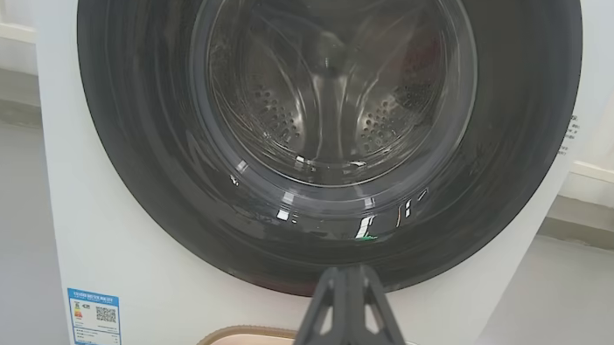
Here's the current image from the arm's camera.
<question>How far does the camera sit from the surface at (129, 37) (cm)? Leave out the unit.</question>
<answer>44.6</answer>
<question>What is the Euclidean distance between the surface at (22, 284) and the surface at (582, 107) (cm)? Leave out the unit.</question>
<answer>93.3</answer>
<question>Distance from camera: which is greater, the surface at (582, 107) or the surface at (0, 196)?</question>
<answer>surface at (0, 196)</answer>
<question>What distance separates the surface at (255, 7) from the surface at (32, 80) (cm)? Leave out the unit.</question>
<answer>136.7</answer>
<question>Distance of the surface at (22, 284) from camera < 40 centimeters? (Y/N)</question>
<answer>N.</answer>
<question>How far away does the surface at (396, 77) sit from the point where this was shot (cm)? Leave out the unit.</question>
<answer>49.0</answer>
<question>If you measured from the camera, how much farther would the surface at (32, 80) be than the surface at (255, 7) (cm)? Leave out the unit.</question>
<answer>106.2</answer>
<question>The surface at (396, 77) and the surface at (0, 196): distance (cm)? Leave out the unit.</question>
<answer>99.7</answer>
